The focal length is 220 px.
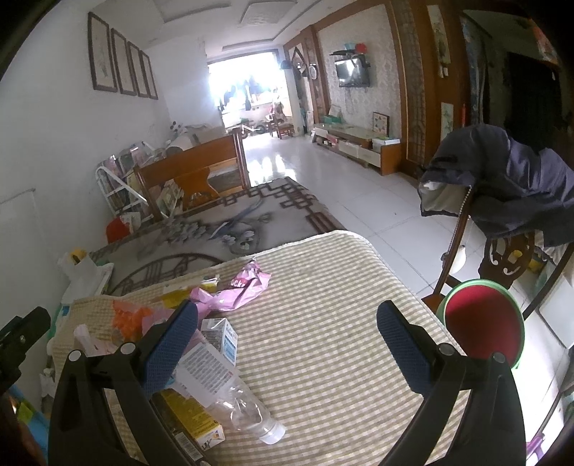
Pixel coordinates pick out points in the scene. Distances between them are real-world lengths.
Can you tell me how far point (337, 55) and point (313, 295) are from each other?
3667 millimetres

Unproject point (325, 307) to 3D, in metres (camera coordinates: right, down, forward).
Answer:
(0.058, 0.101, 0.328)

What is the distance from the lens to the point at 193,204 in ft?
2.481

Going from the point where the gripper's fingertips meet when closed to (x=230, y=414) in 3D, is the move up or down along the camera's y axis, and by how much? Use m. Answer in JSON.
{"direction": "down", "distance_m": 0.140}

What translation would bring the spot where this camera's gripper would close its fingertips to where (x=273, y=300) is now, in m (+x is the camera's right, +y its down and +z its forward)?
(-0.025, 0.062, 0.225)

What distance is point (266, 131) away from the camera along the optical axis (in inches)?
190.90

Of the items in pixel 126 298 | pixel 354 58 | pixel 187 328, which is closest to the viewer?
pixel 187 328

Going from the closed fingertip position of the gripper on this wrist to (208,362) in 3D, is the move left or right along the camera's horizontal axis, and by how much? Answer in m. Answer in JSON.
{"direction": "left", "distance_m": 0.078}

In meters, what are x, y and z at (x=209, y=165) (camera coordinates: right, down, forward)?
(-0.275, -0.267, 0.713)

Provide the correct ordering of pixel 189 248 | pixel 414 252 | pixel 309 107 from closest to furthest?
pixel 189 248
pixel 414 252
pixel 309 107

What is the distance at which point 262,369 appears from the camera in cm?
26.1

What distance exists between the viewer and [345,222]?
1780mm

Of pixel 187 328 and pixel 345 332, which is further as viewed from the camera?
pixel 345 332

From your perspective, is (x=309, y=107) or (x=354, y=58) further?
(x=309, y=107)

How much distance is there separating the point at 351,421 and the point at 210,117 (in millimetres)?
3852

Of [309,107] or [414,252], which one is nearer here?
[414,252]

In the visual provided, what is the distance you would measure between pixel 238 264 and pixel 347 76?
11.193ft

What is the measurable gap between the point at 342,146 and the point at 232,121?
3075 millimetres

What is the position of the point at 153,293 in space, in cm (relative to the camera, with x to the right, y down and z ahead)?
(-29.6, 11.3, 41.1)

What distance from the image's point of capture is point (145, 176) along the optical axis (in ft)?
2.133

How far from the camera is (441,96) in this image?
138.0 centimetres

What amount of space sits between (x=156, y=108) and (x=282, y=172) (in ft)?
6.474

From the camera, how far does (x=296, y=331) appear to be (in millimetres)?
303

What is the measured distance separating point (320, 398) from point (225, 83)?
5.560 meters

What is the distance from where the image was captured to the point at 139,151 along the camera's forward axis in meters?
1.329

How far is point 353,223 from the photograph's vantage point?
5.707ft

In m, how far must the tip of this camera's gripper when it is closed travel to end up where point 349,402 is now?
0.190
